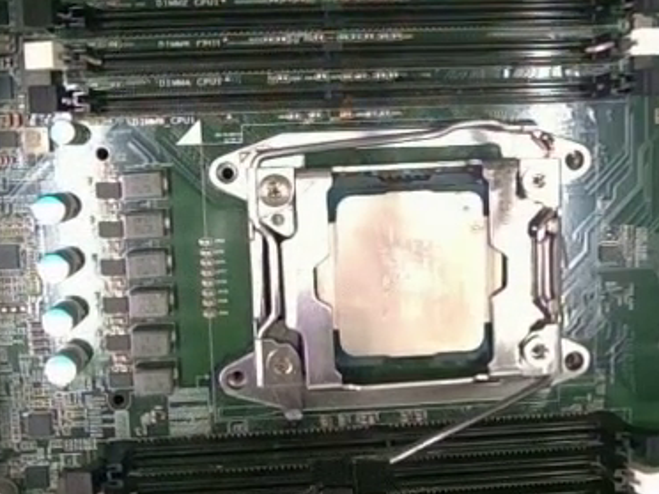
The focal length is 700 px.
i need the depth for the point at (516, 484)
Round it. 20 cm
How much distance separates the camera from the point at (629, 493)? Round it. 20 cm
How far from the camera would you say the point at (656, 223) is? Round it. 20 cm
Looking at this photo, what's the depth of the point at (592, 213)? Round it. 20 cm
